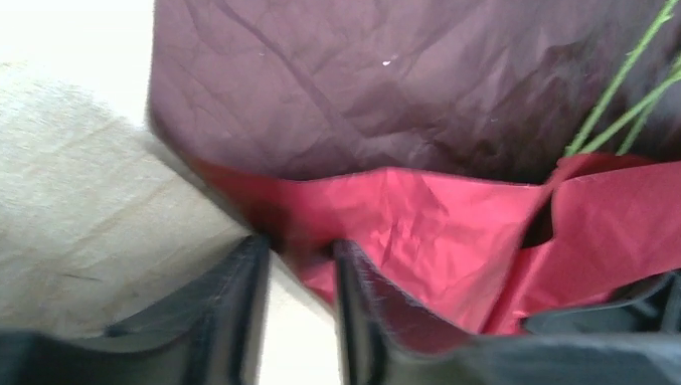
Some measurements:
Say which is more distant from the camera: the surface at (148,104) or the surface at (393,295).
The surface at (148,104)
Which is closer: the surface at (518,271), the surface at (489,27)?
The surface at (489,27)
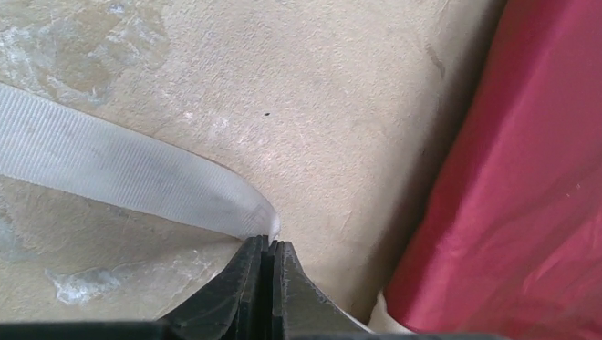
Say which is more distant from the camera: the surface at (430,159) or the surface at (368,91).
The surface at (430,159)
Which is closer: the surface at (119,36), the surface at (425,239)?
The surface at (119,36)
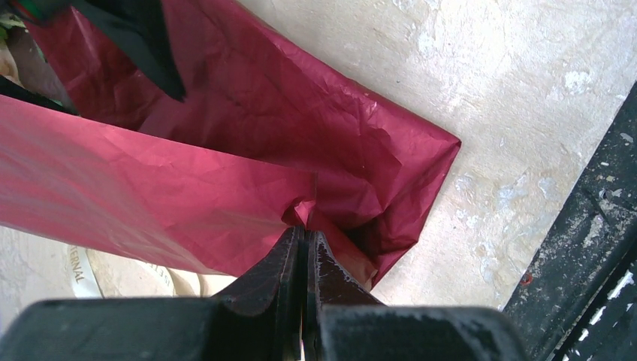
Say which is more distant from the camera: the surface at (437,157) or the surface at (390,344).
The surface at (437,157)
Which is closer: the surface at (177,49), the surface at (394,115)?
The surface at (394,115)
